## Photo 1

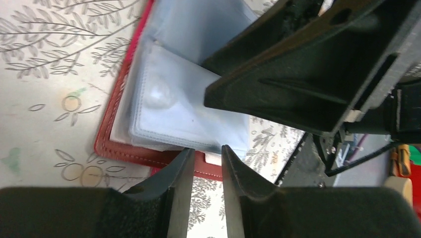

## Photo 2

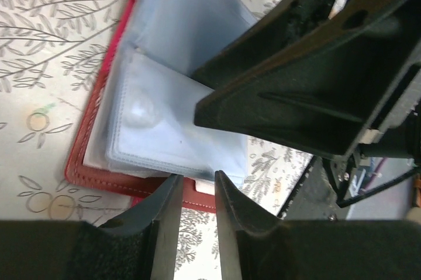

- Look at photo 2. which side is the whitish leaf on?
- left
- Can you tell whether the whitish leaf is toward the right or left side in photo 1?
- left
